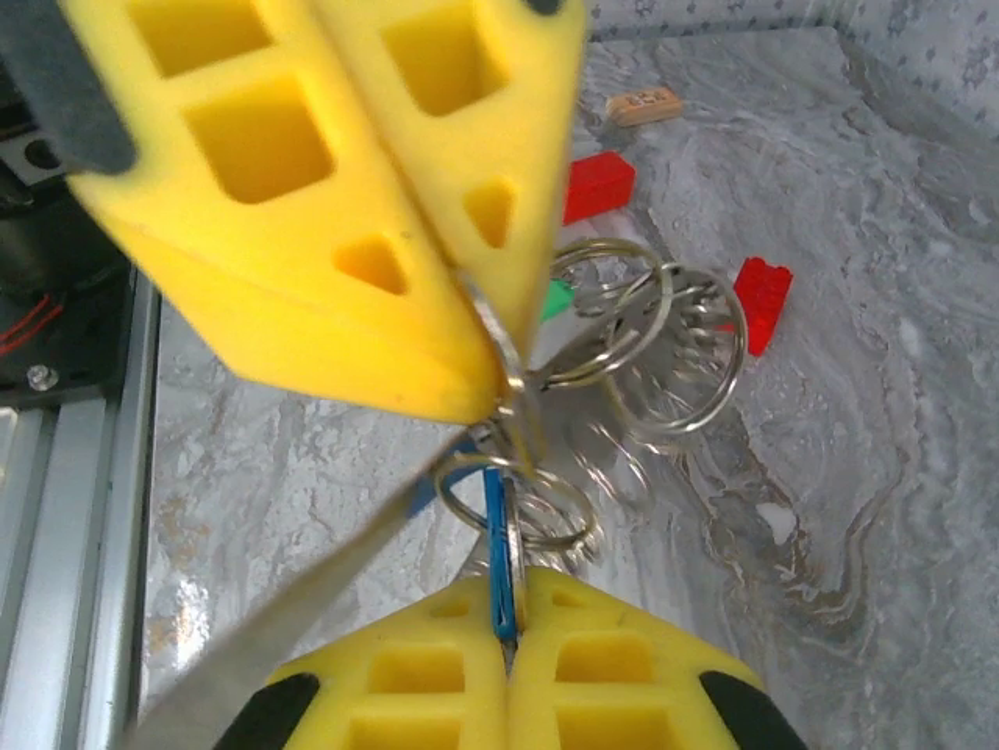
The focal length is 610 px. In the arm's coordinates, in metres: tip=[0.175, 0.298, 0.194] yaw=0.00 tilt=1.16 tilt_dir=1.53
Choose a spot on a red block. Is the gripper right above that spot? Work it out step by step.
Red block: at (601, 180)
Spot straight below the gripper: (508, 606)
Gap right in the picture ~ 0.083 m
Gap up in the picture ~ 0.346 m
Picture right, in the arm's axes = (cos(yaw), sin(yaw)) = (cos(0.00), sin(0.00)) = (1.000, 0.000)
Picture up, in the arm's axes = (-sin(yaw), cos(yaw)) = (0.000, 1.000)
Move = gap right * picture right + gap up * picture up = 0.083 * (1.000, 0.000) + 0.346 * (0.000, 1.000) = (0.083, 0.346) m
New position = tip + move = (0.175, 0.298) + (0.083, 0.346) = (0.258, 0.644) m
Length of the move = sqrt(0.083**2 + 0.346**2) = 0.356 m
Lined up (within 0.02 m)? 0.356 >= 0.02, so no
